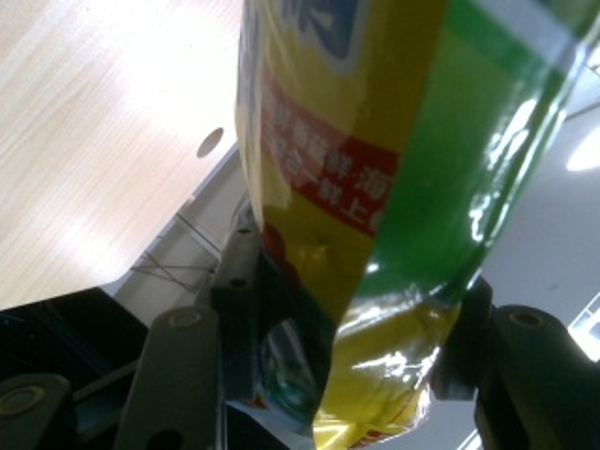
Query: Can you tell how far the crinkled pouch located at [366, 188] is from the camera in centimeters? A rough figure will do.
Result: ~6 cm
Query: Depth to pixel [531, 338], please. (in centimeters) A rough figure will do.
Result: ~7 cm
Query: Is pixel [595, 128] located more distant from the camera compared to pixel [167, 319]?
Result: yep
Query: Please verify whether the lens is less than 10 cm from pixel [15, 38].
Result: nope
